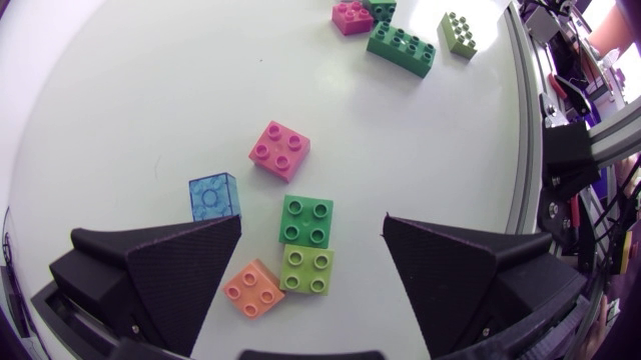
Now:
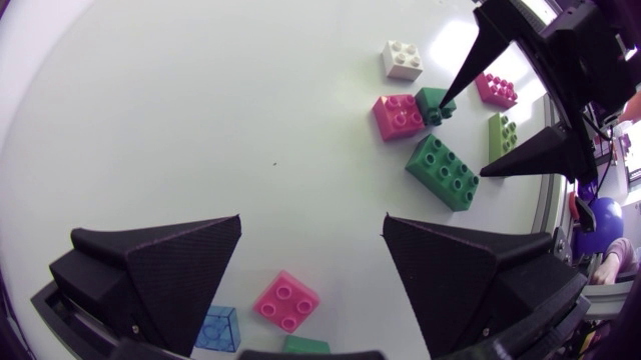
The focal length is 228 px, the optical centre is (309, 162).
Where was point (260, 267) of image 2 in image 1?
[256, 134]
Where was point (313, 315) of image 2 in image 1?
[310, 172]
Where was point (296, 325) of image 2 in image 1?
[291, 167]
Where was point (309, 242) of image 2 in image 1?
[295, 106]
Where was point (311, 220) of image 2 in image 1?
[295, 90]
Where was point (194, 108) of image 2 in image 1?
[196, 45]
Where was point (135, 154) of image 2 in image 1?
[150, 87]
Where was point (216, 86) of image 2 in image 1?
[212, 29]
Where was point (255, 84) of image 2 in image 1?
[241, 21]
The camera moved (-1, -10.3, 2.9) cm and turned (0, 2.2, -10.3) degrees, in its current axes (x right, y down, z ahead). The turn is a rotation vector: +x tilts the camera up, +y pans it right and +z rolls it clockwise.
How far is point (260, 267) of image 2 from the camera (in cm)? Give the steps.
Same point in image 1: (256, 134)
Lens distortion: too large to triangulate
Depth by eye ≈ 14.5 cm
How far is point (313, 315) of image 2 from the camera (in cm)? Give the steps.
Same point in image 1: (310, 172)
Lens distortion: too large to triangulate
Depth by eye ≈ 13.8 cm
